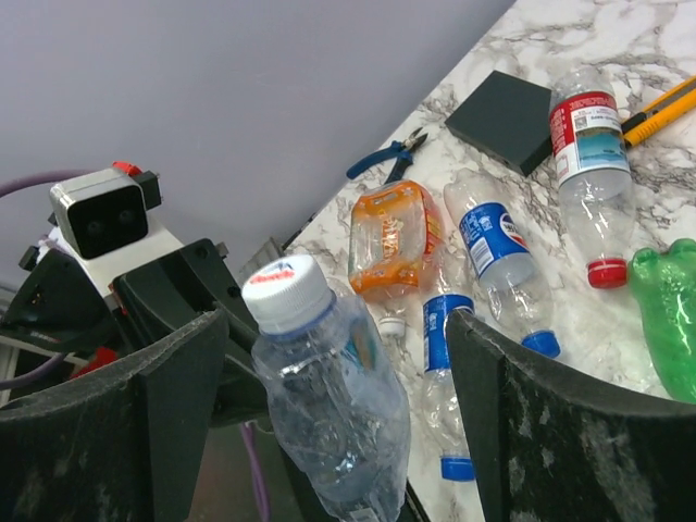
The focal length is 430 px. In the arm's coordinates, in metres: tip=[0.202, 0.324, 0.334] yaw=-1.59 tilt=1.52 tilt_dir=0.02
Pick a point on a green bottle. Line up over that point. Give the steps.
Green bottle: at (660, 277)
Spot straight below the gripper: (569, 466)
Gap right in the image ≈ 0.115 m
Gap up in the image ≈ 0.106 m
Image right, in the arm's axes = (cos(yaw), sin(yaw)) = (cos(-1.59), sin(-1.59)) = (-0.019, -1.000)
Image up, in the arm's axes = (-sin(yaw), cos(yaw)) = (1.000, -0.019)
Move = gap right × image right + gap up × image up = 0.115 × (-0.019, -1.000) + 0.106 × (1.000, -0.019) = (0.104, -0.117) m
Goal = tip + move = (0.202, 0.324) + (0.104, -0.117) = (0.306, 0.207) m
Distance to move = √(0.104² + (-0.117)²) = 0.157 m
Lined up before moving (within 0.02 m)? 0.157 ≥ 0.02, so no
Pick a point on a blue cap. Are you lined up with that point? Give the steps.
Blue cap: at (542, 342)
Spot straight below the gripper: (569, 466)
Gap right in the image ≈ 0.014 m, ignoring height (the point only appears left of the landing spot because of the viewpoint)
Gap up in the image ≈ 0.093 m
Image right, in the arm's axes = (cos(yaw), sin(yaw)) = (cos(-1.59), sin(-1.59)) = (-0.019, -1.000)
Image up, in the arm's axes = (-sin(yaw), cos(yaw)) = (1.000, -0.019)
Move = gap right × image right + gap up × image up = 0.014 × (-0.019, -1.000) + 0.093 × (1.000, -0.019) = (0.093, -0.016) m
Goal = tip + move = (0.202, 0.324) + (0.093, -0.016) = (0.295, 0.308) m
Distance to move = √(0.093² + (-0.016)²) = 0.094 m
Lined up (within 0.02 m)? 0.094 ≥ 0.02, so no
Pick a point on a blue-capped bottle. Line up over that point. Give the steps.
Blue-capped bottle: at (513, 282)
Spot straight below the gripper: (569, 466)
Gap right in the image ≈ 0.006 m, ignoring height (the point only appears left of the landing spot because of the viewpoint)
Gap up in the image ≈ 0.156 m
Image right, in the arm's axes = (cos(yaw), sin(yaw)) = (cos(-1.59), sin(-1.59)) = (-0.019, -1.000)
Image up, in the arm's axes = (-sin(yaw), cos(yaw)) = (1.000, -0.019)
Move = gap right × image right + gap up × image up = 0.006 × (-0.019, -1.000) + 0.156 × (1.000, -0.019) = (0.156, -0.009) m
Goal = tip + move = (0.202, 0.324) + (0.156, -0.009) = (0.358, 0.315) m
Distance to move = √(0.156² + (-0.009)²) = 0.156 m
Lined up before moving (within 0.02 m)? 0.156 ≥ 0.02, so no
